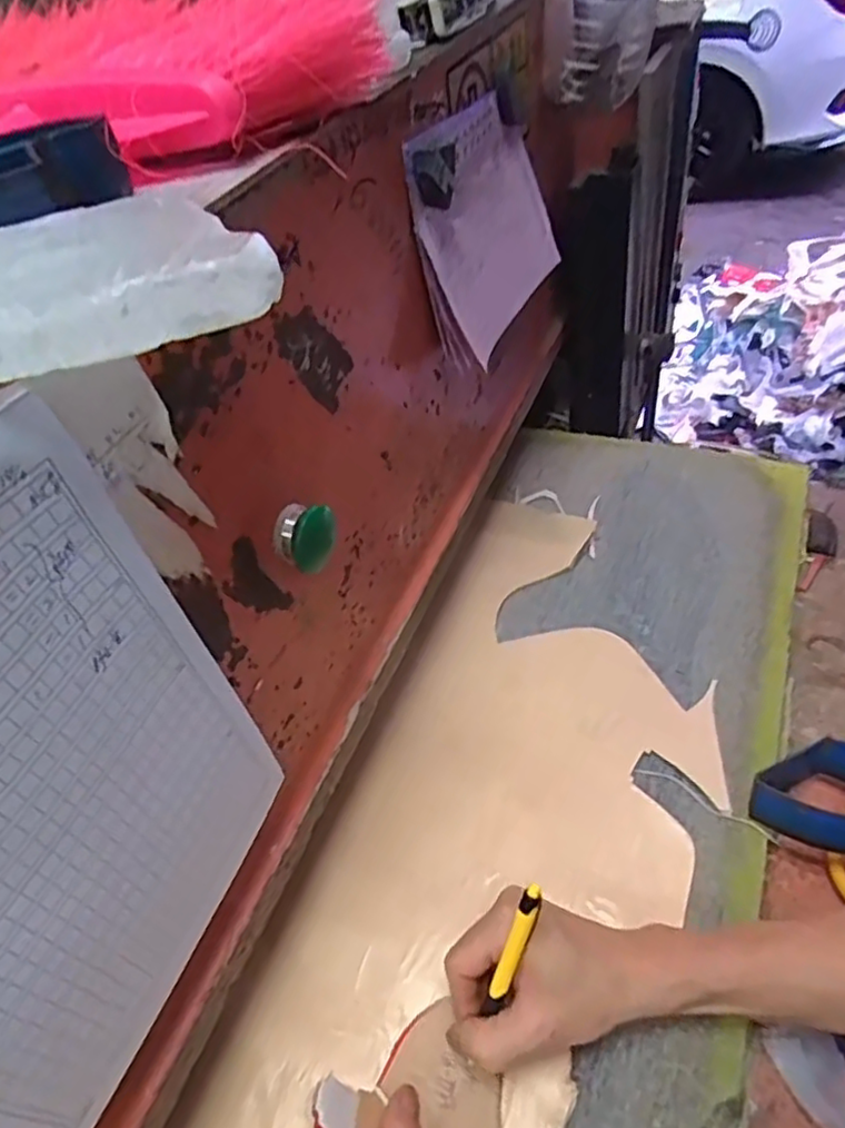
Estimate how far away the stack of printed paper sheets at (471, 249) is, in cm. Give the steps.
Opposite edges: (425, 129), (487, 371)
Real size ≈ 19.5 cm
Apparent size = sqrt((487 - 425)^2 + (371 - 129)^2) = 250 px
Focal length ≈ 690 px
Distance from the camera = focal length * real size / apparent size = 690 * 19.5 / 250 = 53.8 cm
